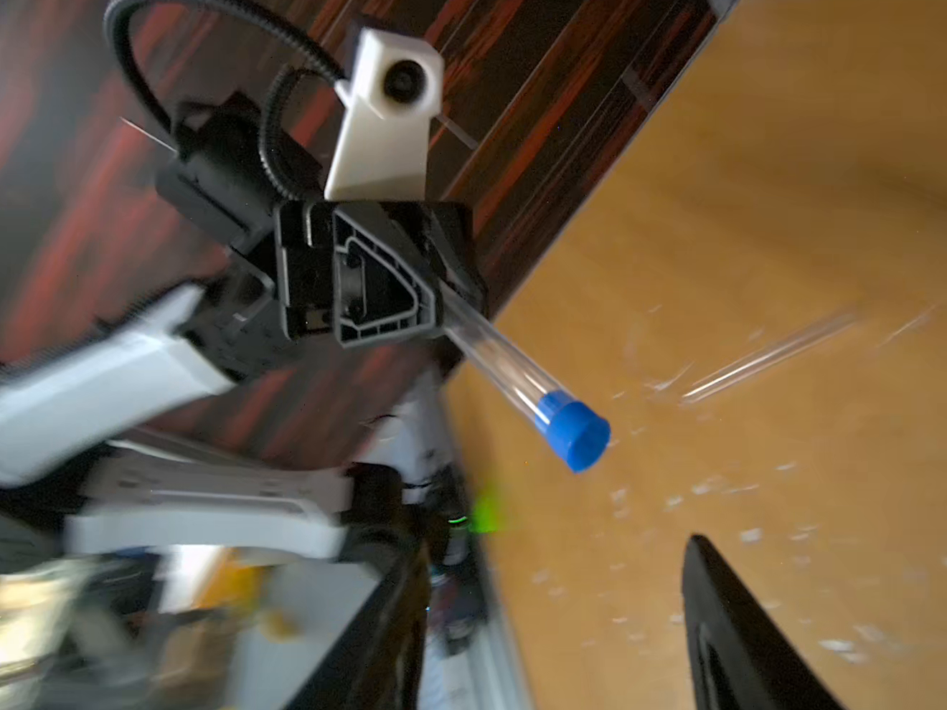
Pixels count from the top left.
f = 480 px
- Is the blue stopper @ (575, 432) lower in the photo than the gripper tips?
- No
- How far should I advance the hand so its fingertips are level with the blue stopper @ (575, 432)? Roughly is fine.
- Approx. 4 cm
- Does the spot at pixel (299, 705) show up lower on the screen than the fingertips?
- Yes
